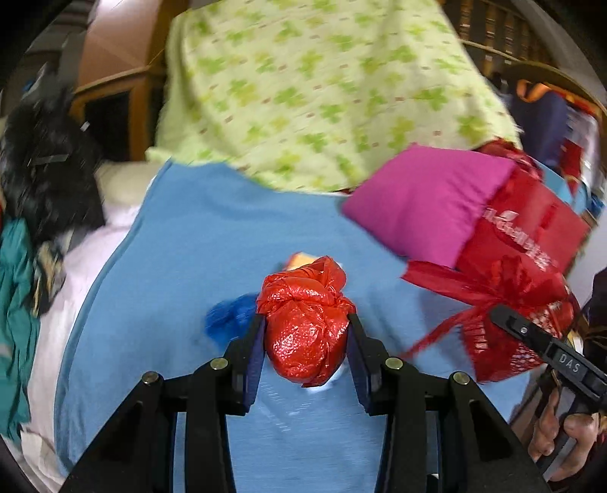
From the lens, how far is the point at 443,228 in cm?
43.3

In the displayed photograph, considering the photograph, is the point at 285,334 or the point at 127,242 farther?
the point at 127,242

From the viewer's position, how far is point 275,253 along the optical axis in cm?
46.7

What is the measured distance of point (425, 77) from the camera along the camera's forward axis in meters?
0.552

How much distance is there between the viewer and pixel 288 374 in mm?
98

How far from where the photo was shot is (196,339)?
0.284m

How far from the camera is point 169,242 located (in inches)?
17.19

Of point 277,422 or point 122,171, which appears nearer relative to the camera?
point 277,422

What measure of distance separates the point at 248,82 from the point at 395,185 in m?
0.730

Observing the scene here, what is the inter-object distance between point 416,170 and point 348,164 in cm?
44.3

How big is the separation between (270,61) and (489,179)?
909mm

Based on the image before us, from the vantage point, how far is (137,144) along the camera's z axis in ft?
2.150

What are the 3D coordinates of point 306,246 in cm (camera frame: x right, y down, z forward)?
(0.8, -3.0, 50.2)

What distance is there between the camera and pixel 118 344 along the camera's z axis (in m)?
0.240

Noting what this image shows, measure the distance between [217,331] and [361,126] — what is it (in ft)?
3.089

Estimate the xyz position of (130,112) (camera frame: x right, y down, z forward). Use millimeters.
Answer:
(-657, -561, 564)

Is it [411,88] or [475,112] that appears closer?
[475,112]

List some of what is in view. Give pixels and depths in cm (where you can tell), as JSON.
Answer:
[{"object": "black jacket", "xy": [45, 167]}, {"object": "blue blanket", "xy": [183, 265], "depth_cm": 39.3}, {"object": "knotted red plastic bag", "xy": [307, 325], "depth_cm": 10.6}, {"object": "magenta pillow", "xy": [425, 205], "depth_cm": 46.0}, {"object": "blue plastic bag", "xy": [227, 315], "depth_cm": 27.5}, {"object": "green clover quilt", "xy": [322, 95], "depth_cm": 82.3}]
